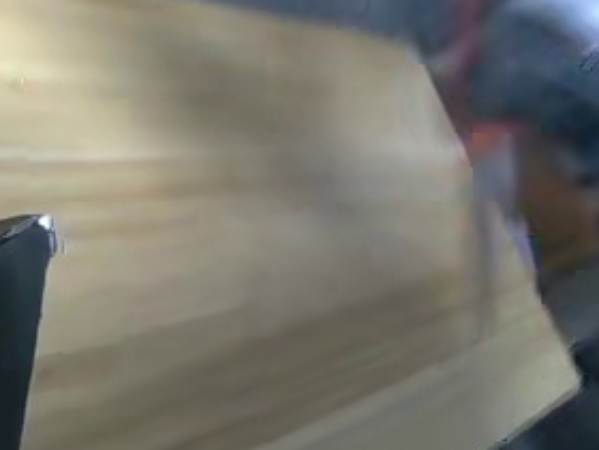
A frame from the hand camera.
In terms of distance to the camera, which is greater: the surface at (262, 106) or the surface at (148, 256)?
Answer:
surface at (262, 106)
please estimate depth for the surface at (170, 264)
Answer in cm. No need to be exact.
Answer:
35
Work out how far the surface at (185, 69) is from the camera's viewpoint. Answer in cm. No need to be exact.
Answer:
41
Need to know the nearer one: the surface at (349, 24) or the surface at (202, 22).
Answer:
surface at (202, 22)
